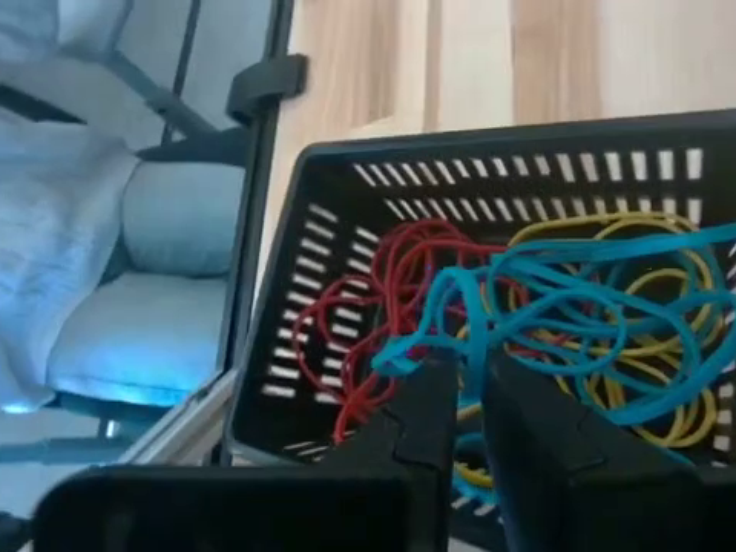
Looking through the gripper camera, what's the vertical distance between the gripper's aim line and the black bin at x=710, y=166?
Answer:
up by 1.5 inches
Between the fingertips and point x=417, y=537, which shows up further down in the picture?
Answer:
point x=417, y=537
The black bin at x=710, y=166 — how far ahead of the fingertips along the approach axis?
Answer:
1.6 inches
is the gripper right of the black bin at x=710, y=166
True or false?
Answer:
false
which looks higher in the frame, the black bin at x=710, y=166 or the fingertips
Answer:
the black bin at x=710, y=166
